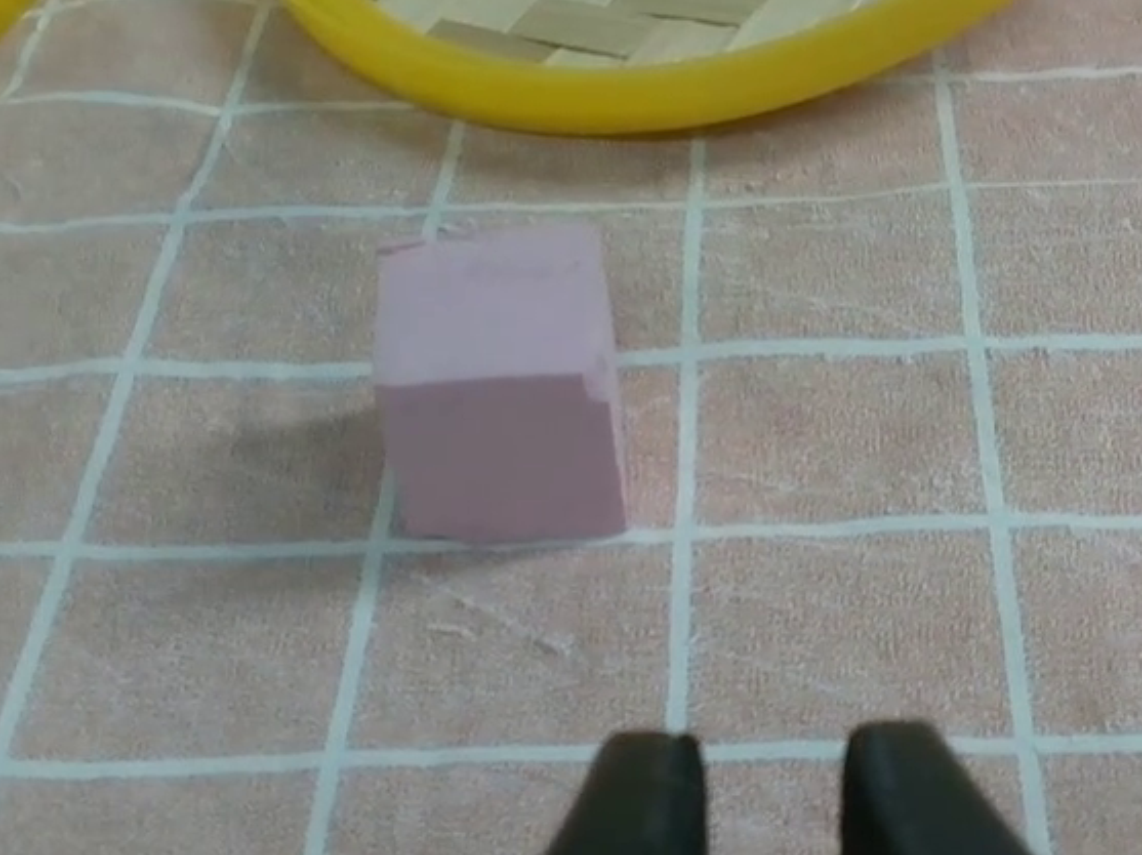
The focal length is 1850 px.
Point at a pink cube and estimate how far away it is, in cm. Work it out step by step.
Pixel: (497, 380)
Endpoints: (482, 232), (512, 542)
Apparent size = √((512 - 482)² + (542 - 232)²) = 311 px
Real size ≈ 4.8 cm
Distance from the camera = focal length × real size / apparent size = 1850 × 4.8 / 311 = 28.6 cm
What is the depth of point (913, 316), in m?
0.321
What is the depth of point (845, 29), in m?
0.349
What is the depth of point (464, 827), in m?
0.254
